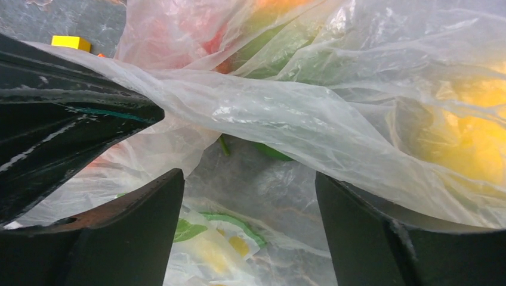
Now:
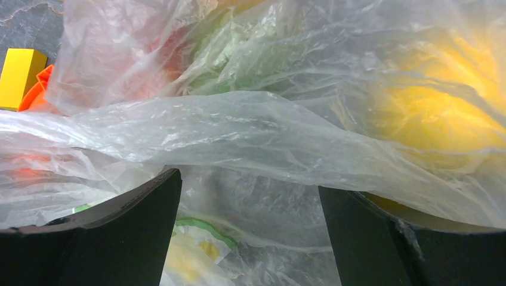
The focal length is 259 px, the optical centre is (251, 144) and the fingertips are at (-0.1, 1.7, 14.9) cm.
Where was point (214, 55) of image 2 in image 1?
[273, 51]
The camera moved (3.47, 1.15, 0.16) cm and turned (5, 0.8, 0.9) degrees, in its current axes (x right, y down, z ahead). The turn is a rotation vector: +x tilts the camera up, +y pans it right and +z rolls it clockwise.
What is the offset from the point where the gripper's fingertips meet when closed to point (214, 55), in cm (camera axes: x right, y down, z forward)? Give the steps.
Match in image 1: (273, 51)
Lens distortion: small
Without the rotation = (273, 51) rotated by (-5, -0.8, -0.9) degrees = (268, 76)
Parallax in x = 268 − 214 = 54 px
Pixels from centre = 268 − 251 = 17 px
Depth = (focal length × move right − pixels from centre × move ahead) / parallax = (259 × 3.47 − 17 × 0.16) / 54 = (898.73 − 2.72) / 54 = 896.01 / 54 = 16.6 cm
Right of the camera = (x − centre x) × depth / focal length = (214 − 251) × 16.6 / 259 = -2.4 cm
Down from the camera = (y − centre y) × depth / focal length = (55 − 144) × 16.6 / 259 = -5.7 cm
From the fingertips = (right, down, depth) − fingertips = (-2.4, -5.7, 16.6) − (-0.1, 1.7, 14.9) = (-2.3, -7.4, 1.7) cm
Between the fingers? no
